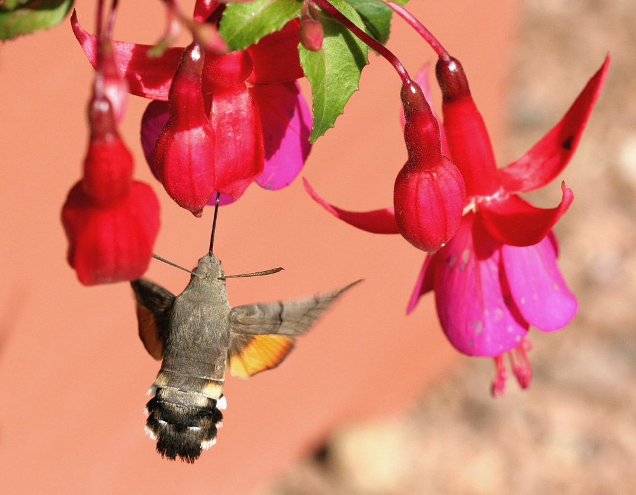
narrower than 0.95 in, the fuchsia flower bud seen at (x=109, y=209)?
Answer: yes
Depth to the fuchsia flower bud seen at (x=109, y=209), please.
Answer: 6.0 in
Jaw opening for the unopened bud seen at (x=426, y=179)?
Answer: 0.4 in
